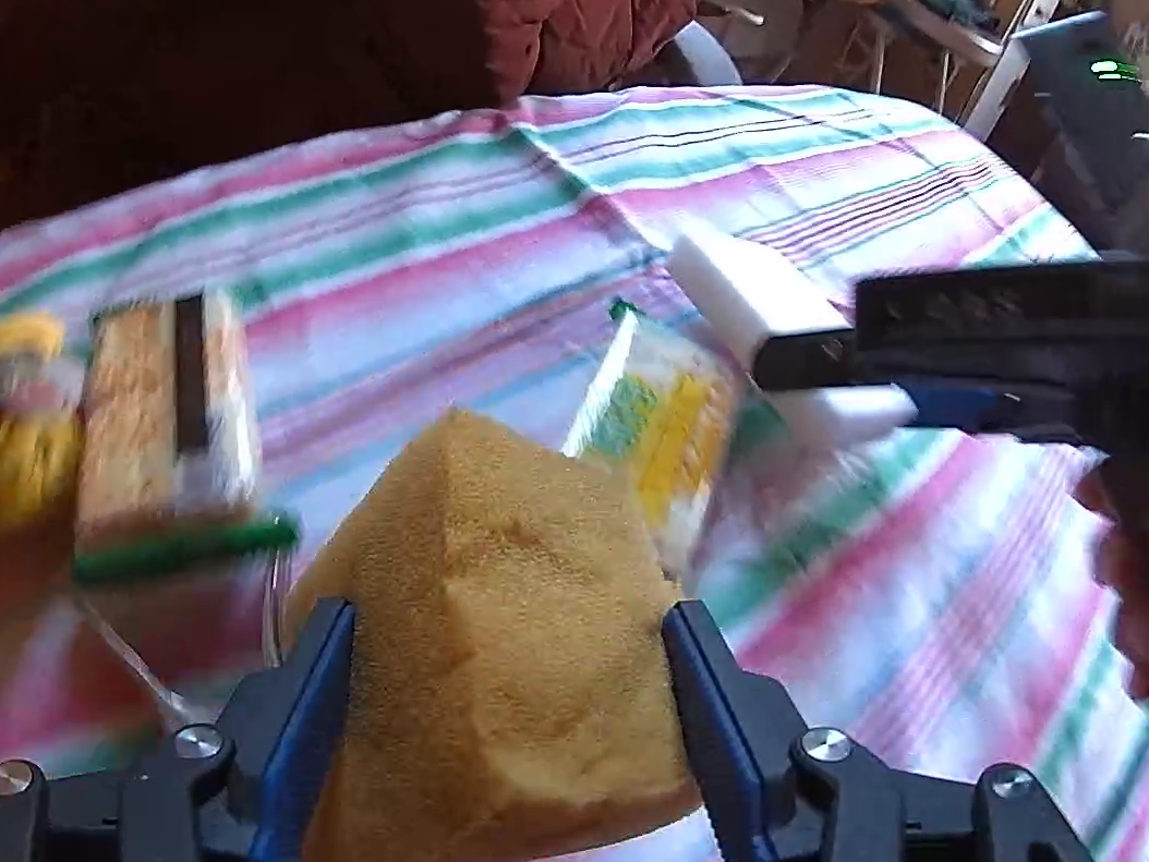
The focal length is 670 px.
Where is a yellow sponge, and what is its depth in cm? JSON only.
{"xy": [503, 633], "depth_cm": 10.0}
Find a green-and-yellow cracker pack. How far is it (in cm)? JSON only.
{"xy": [654, 427], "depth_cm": 20.7}
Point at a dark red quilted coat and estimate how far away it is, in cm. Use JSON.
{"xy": [305, 2], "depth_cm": 36.9}
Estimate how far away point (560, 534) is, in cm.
11.9
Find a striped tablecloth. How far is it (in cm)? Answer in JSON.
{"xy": [797, 164], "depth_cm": 36.5}
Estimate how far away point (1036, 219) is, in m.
0.428
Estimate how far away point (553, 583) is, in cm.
11.1
